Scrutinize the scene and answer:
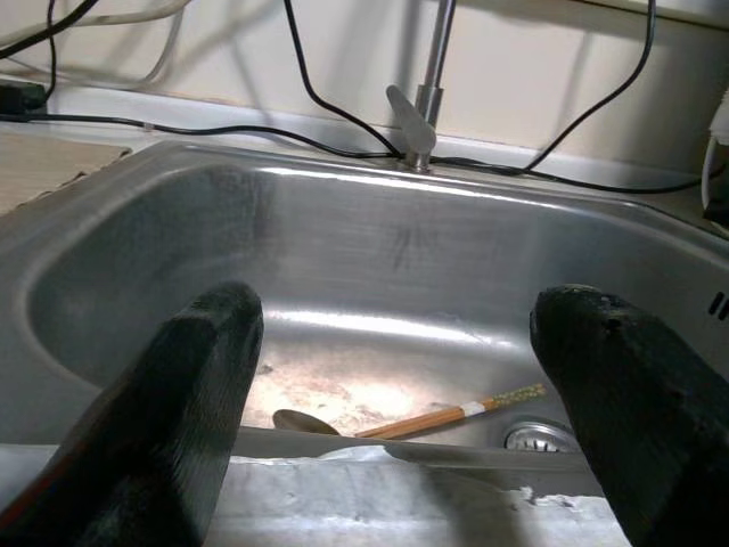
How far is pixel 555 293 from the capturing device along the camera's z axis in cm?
9.6

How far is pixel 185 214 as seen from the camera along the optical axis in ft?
1.306

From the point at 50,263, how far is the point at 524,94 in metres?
0.534

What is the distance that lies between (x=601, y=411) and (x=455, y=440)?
36.9 centimetres

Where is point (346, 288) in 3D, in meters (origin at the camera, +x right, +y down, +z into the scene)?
(-0.019, 0.026, 0.517)

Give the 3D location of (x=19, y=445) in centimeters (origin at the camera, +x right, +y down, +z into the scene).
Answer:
(-8.1, 4.2, 10.8)

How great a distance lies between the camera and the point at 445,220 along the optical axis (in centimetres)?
50.2

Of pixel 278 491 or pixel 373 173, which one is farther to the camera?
pixel 373 173

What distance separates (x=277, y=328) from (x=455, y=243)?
0.705 feet

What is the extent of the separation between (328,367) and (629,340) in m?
0.419

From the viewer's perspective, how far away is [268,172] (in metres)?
0.455

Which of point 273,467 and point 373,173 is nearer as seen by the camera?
point 273,467

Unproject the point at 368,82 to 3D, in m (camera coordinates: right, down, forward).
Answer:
(0.005, -0.215, 0.545)

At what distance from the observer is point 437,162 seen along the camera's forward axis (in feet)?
1.880

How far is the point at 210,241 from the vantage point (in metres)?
0.433

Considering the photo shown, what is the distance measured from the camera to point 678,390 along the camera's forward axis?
0.063m

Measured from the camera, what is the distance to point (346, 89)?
547 millimetres

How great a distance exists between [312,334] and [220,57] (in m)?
0.327

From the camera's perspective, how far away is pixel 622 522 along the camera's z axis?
74 millimetres

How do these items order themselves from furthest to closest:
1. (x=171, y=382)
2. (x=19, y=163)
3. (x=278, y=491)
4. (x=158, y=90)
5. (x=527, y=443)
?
1. (x=158, y=90)
2. (x=527, y=443)
3. (x=19, y=163)
4. (x=278, y=491)
5. (x=171, y=382)

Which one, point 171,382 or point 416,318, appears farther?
point 416,318

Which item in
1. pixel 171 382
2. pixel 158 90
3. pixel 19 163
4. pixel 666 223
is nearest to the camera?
pixel 171 382

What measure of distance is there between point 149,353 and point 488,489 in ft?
0.275
